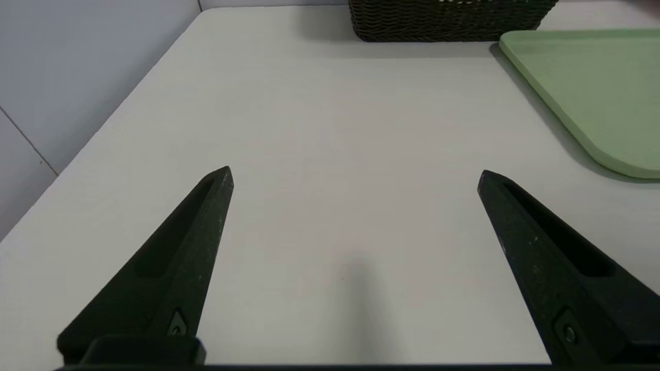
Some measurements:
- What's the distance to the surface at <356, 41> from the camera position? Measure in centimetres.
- 44 cm.
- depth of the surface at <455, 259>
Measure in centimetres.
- 20 cm.
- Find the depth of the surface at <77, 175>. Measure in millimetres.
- 262 mm.
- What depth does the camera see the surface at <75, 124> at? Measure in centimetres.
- 30 cm.
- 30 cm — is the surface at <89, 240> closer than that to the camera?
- Yes.
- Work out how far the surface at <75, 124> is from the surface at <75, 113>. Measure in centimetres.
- 1 cm.
